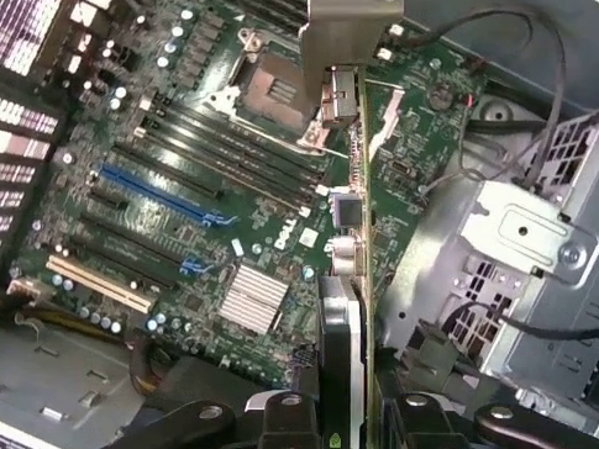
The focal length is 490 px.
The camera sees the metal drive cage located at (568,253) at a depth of 30.9 cm.
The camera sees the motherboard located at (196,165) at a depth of 38.8 cm.
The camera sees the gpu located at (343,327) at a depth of 13.7 cm.
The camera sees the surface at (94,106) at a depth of 38.8 cm.
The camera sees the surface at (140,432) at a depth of 9.3 cm.
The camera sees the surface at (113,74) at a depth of 38.4 cm.
